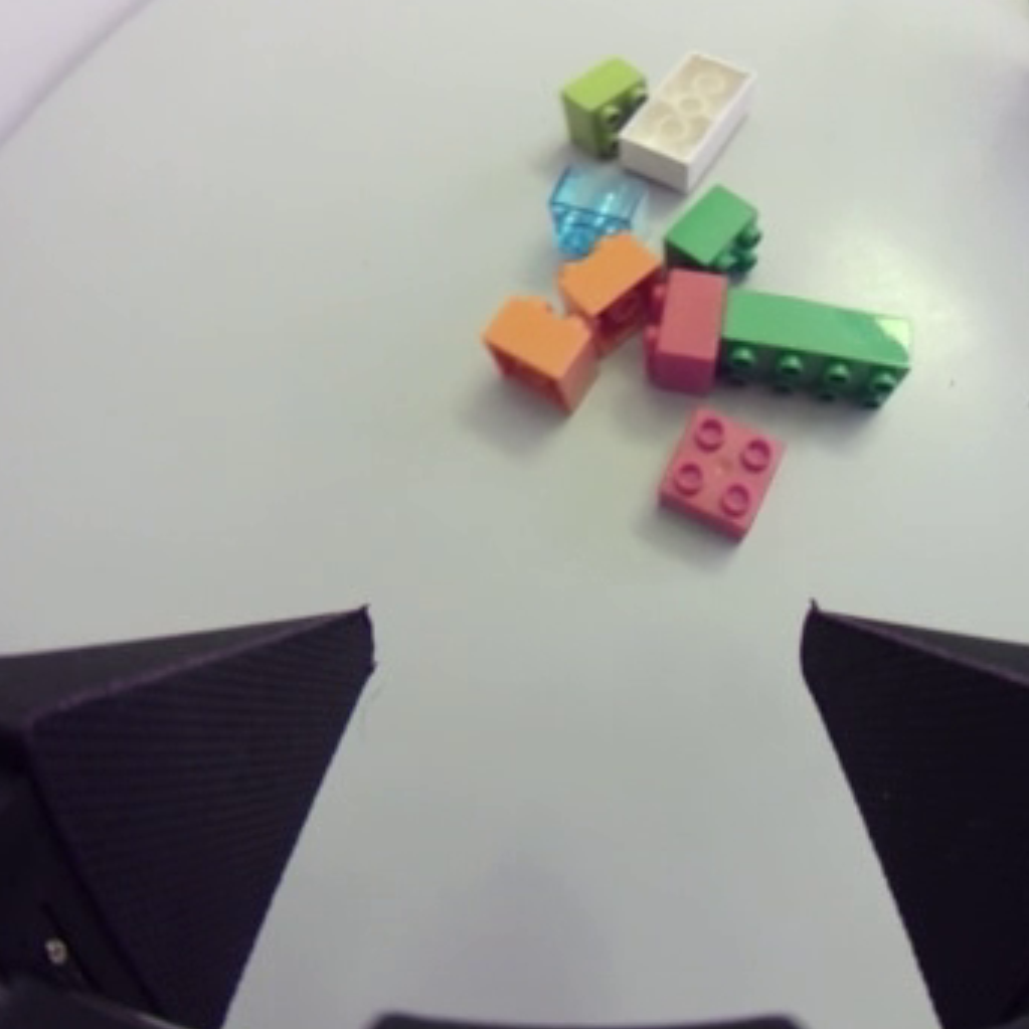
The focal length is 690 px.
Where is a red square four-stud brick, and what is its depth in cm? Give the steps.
Position in the image: (722, 469)
Edges: (697, 520), (741, 427)
Span in pixels = √((741 - 697)² + (520 - 427)²) = 103 px
True span ≈ 3.3 cm
Depth = focal length × true span / span in pixels = 690 × 3.3 / 103 = 22.1 cm
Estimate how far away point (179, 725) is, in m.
0.060
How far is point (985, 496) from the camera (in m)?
0.215
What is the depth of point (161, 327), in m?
0.281
